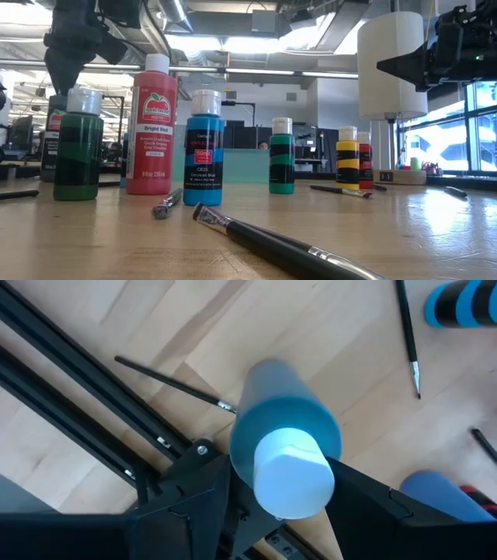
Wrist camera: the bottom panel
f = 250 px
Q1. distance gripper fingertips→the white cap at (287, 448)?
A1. About 2.7 centimeters straight-line.

